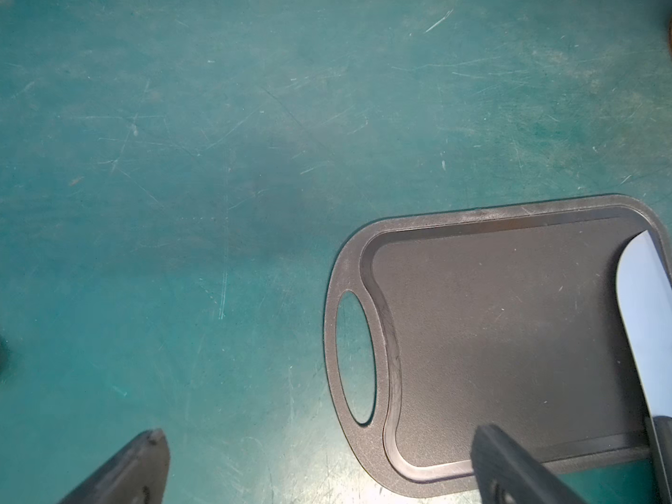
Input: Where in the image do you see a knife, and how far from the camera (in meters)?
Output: (659, 338), 0.267 m
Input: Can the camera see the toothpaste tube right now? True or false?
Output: false
